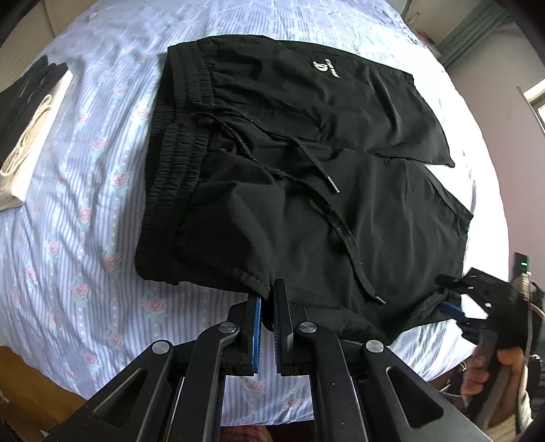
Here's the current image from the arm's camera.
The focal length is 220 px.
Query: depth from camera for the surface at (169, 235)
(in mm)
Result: approximately 169 mm
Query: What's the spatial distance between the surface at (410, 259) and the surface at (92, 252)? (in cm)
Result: approximately 37.9 cm
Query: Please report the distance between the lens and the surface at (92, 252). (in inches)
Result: approximately 6.6 in
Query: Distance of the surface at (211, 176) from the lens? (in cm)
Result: approximately 19.4 cm
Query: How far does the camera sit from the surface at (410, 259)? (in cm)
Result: approximately 23.7 cm
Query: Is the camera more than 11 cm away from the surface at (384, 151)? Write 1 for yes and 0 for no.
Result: 1
